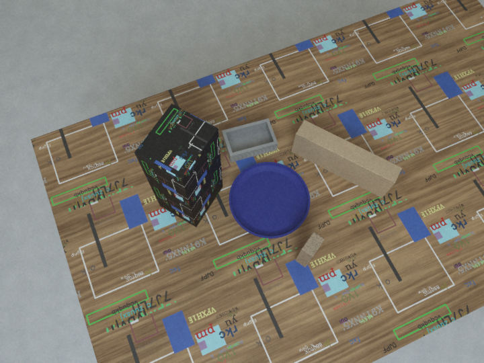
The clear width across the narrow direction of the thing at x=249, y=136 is 4.2 cm.
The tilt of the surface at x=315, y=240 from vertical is 90 deg.
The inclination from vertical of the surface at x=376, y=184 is 0 deg.
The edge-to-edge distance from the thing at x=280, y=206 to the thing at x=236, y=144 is 2.0 cm.
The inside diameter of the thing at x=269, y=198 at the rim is 13.2 cm.
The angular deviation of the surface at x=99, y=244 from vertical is 90 deg.
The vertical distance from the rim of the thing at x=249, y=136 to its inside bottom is 2.0 cm.
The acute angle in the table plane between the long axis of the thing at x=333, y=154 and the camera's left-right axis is 30 deg.
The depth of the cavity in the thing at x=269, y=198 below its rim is 0.9 cm.
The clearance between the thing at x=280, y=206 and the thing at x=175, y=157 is 1.5 cm.
